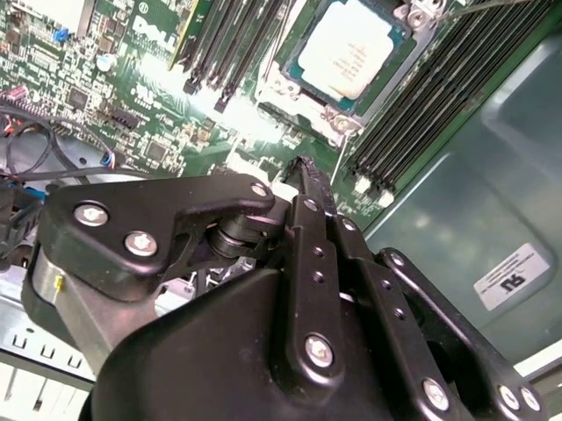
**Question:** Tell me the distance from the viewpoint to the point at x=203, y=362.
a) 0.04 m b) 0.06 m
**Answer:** b

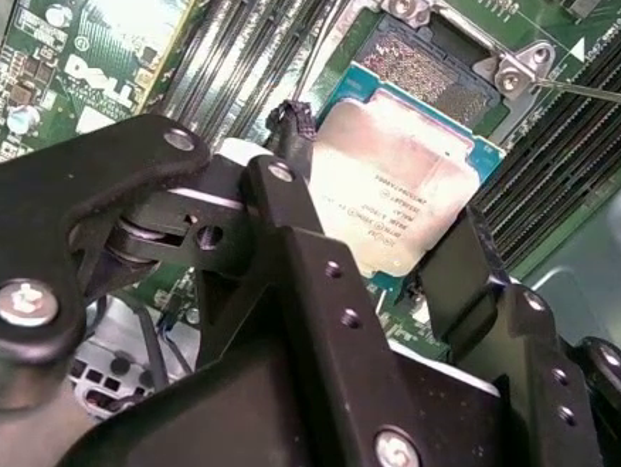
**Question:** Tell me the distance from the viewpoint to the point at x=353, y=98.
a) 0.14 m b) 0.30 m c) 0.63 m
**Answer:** a

